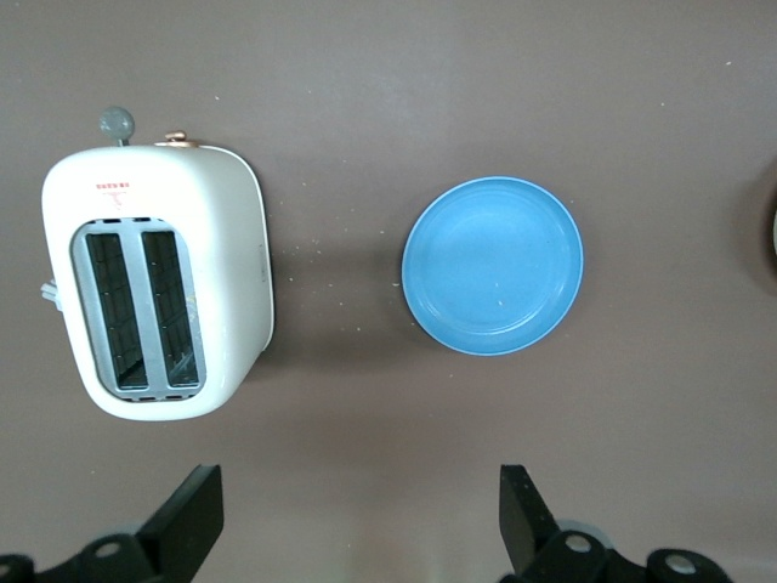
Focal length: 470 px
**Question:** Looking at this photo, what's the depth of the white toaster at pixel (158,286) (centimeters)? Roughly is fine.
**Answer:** 38 cm

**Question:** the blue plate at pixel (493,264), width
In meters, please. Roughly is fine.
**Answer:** 0.20 m

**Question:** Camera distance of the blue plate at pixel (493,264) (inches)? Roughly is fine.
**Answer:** 21 in

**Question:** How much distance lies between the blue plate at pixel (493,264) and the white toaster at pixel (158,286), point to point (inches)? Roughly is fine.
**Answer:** 13 in

